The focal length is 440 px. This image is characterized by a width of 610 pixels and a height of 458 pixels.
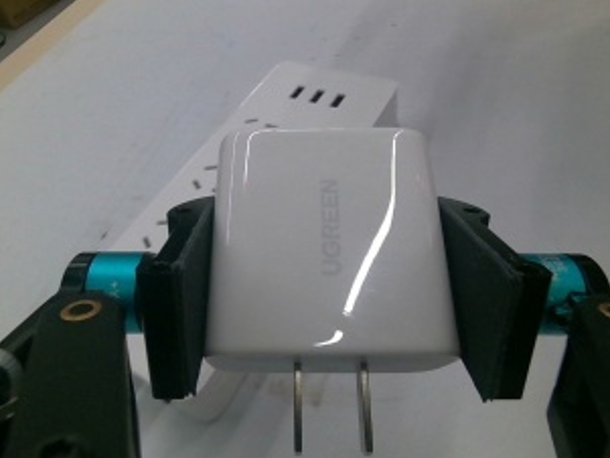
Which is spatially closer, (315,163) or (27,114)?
(315,163)

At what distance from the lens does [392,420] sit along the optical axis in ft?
0.589

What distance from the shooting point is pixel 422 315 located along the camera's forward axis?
0.294ft

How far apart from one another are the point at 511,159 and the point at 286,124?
13.1cm

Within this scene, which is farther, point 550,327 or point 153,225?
point 153,225

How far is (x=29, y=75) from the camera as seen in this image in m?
0.399

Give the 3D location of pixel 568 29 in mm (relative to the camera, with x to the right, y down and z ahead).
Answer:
(192, -146, 328)

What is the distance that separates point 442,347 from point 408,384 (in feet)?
0.359

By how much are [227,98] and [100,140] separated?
101mm

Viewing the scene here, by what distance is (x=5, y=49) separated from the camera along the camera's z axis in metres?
1.942

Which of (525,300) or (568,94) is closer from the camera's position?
(525,300)

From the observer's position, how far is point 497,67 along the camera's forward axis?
1.019 ft

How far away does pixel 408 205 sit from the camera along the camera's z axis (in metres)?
0.099

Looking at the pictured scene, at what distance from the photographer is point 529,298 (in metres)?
0.073

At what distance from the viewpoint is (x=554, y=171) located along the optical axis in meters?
0.248

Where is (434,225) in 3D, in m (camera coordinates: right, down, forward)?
(0.028, -0.001, 0.098)

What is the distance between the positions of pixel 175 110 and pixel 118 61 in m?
0.110

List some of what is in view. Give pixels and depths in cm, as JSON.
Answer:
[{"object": "charger", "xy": [325, 250], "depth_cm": 9.5}]
